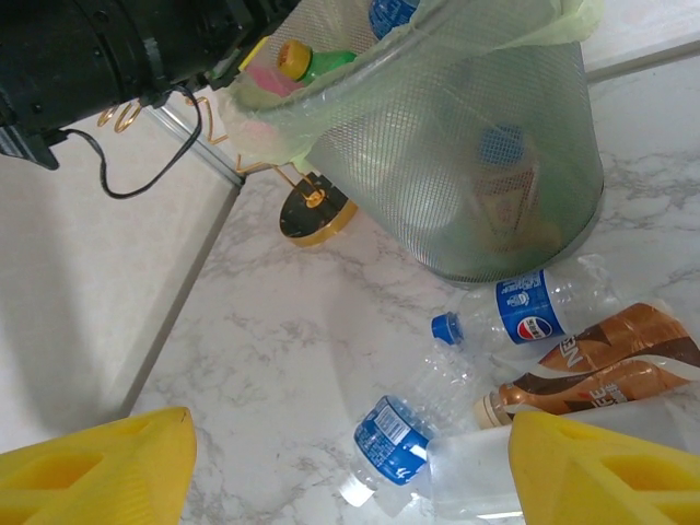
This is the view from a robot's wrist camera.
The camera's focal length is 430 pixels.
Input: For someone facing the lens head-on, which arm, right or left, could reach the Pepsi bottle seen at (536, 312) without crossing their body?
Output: left
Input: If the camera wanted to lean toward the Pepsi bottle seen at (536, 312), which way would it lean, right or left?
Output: right
